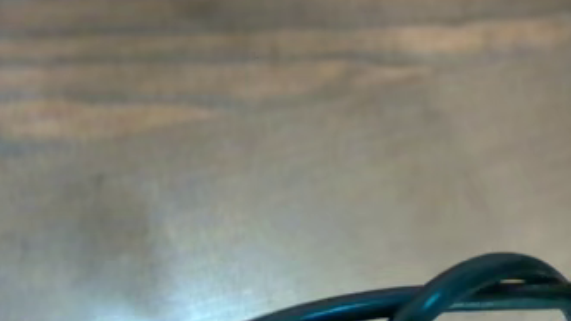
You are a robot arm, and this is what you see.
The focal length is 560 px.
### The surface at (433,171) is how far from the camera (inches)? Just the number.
10.9

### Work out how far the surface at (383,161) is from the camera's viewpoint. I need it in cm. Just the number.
27.2

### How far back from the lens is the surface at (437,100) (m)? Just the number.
0.279

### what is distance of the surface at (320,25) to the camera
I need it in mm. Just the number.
269

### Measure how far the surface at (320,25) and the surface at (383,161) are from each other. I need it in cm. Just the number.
7.2

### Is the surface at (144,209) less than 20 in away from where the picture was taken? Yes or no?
Yes

